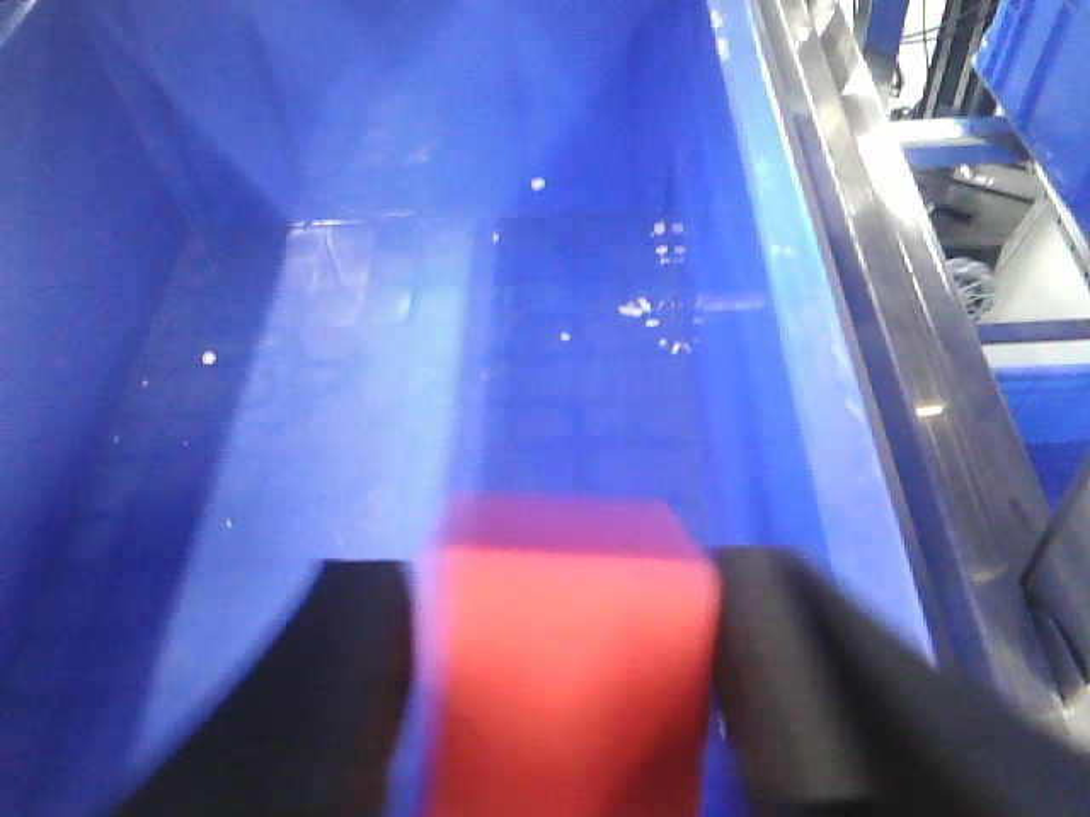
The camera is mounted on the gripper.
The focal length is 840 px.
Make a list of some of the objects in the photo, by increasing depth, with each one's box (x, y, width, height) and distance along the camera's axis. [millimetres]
- metal rail: [751, 0, 312, 725], 383 mm
- blue plastic bin: [0, 0, 926, 817], 520 mm
- blue plastic bin: [976, 0, 114, 230], 838 mm

